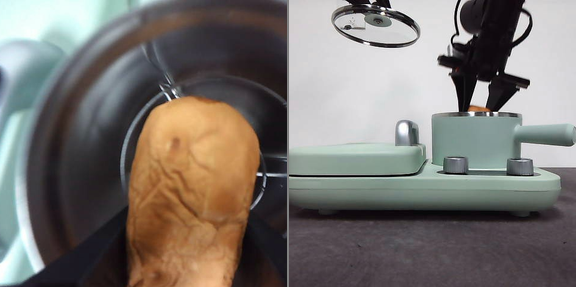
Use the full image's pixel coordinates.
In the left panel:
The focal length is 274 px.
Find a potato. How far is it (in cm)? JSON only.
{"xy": [192, 184], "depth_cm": 8.1}
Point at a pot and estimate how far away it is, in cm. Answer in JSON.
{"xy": [73, 121], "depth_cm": 14.5}
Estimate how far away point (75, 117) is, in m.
0.14
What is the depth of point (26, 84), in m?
0.13
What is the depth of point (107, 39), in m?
0.13
